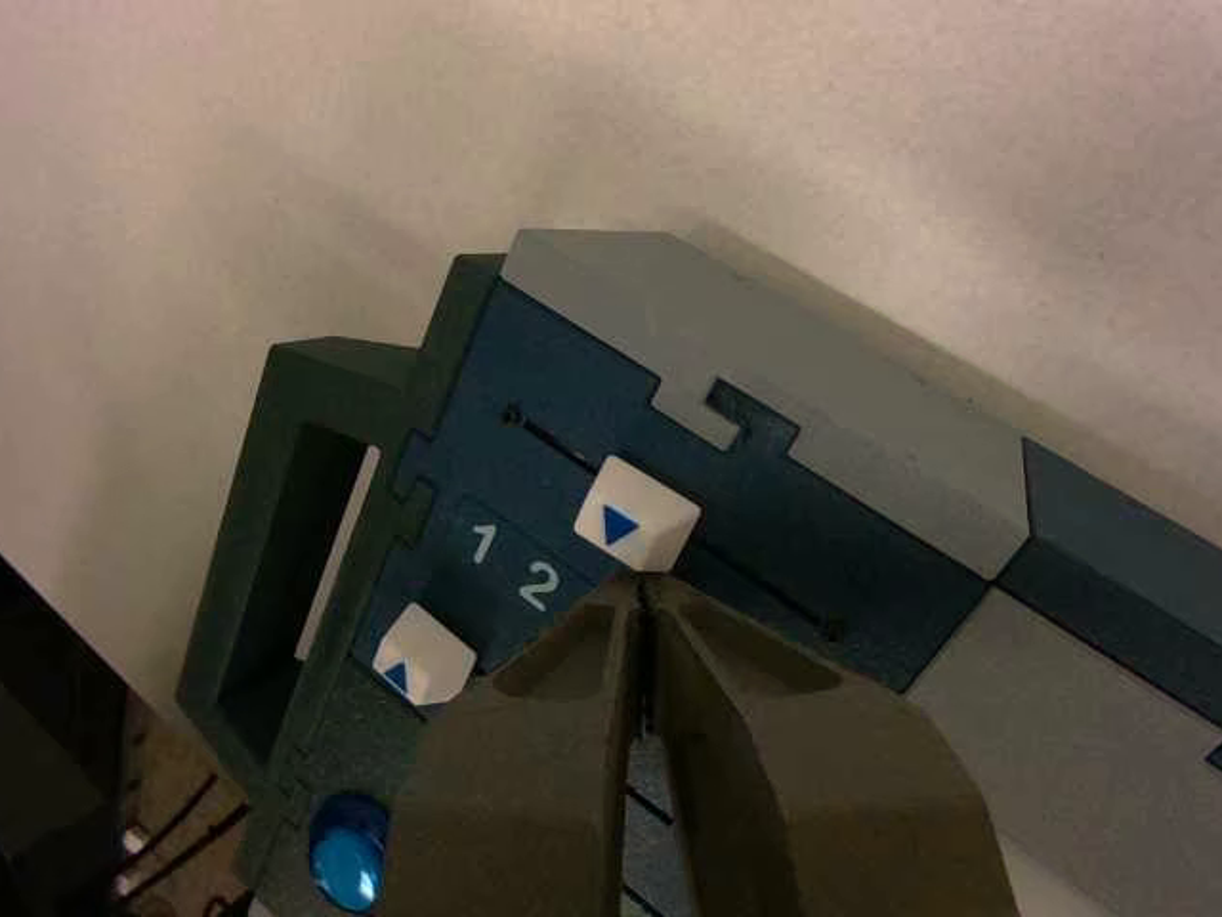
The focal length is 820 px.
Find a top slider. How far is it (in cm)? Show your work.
Pixel: (636, 518)
Endpoints: (587, 491), (682, 548)
Size in pixels = √((682 − 587)² + (548 − 491)²) = 111 px
Actual size ≈ 2.0 cm
Distance from the camera = focal length × actual size ÷ size in pixels = 820 × 2.0 ÷ 111 = 14.8 cm
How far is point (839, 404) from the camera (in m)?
0.14
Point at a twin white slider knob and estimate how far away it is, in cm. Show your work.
Pixel: (422, 656)
Endpoints: (397, 691), (449, 630)
Size in pixels = √((449 − 397)² + (691 − 630)²) = 80 px
Actual size ≈ 1.7 cm
Distance from the camera = focal length × actual size ÷ size in pixels = 820 × 1.7 ÷ 80 = 17.4 cm
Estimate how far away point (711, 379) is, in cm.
14.1
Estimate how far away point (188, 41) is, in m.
0.30
